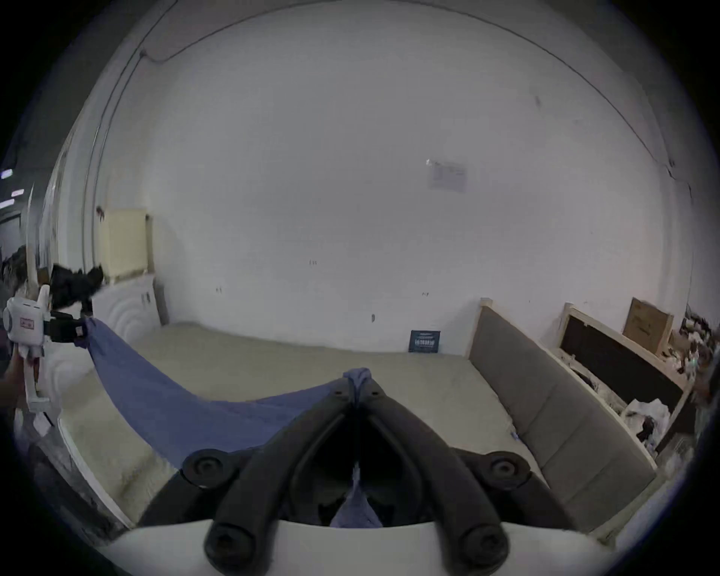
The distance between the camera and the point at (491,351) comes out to 869 mm.
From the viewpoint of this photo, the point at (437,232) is 1047 mm away.
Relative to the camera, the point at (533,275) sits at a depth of 1070 mm.
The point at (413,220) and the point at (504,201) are 574 mm apart.
